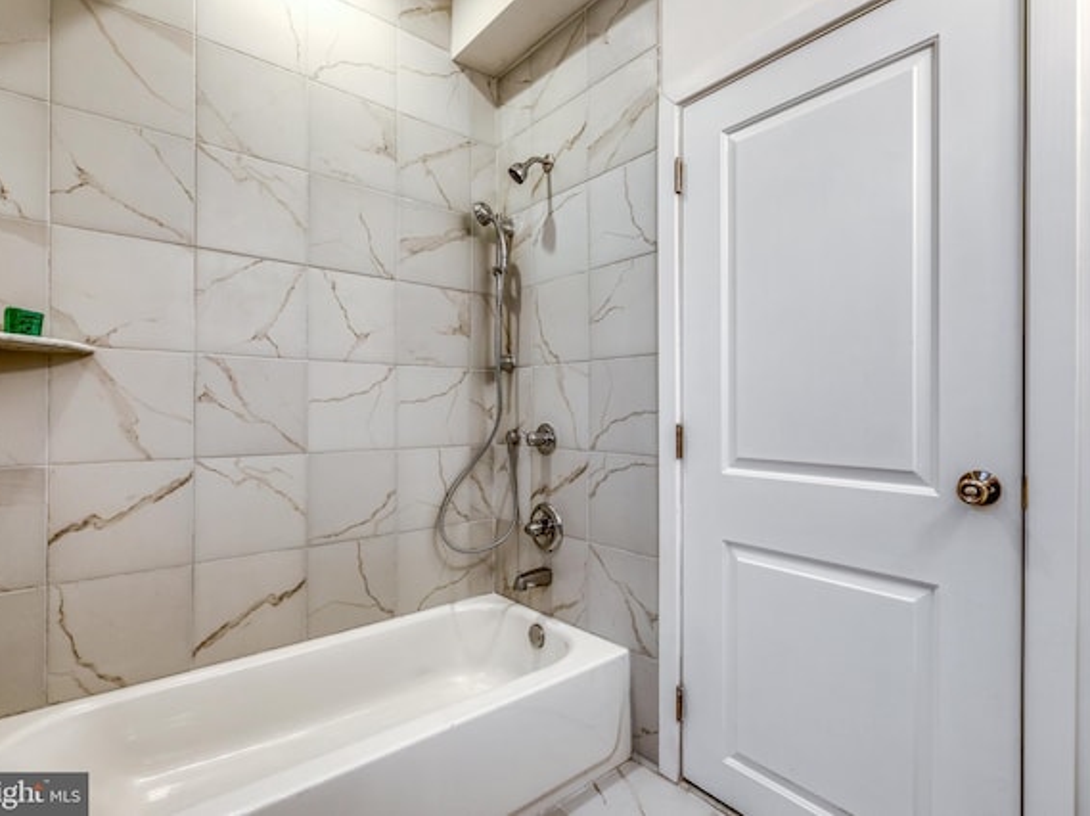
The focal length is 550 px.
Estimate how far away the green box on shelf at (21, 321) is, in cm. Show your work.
Endpoints: (2, 318), (44, 324)
Real span ≈ 8.9 cm
Apparent span = √((44 - 2)² + (324 - 318)²) = 42 px
Depth = focal length × real span / apparent span = 550 × 8.9 / 42 = 116.5 cm
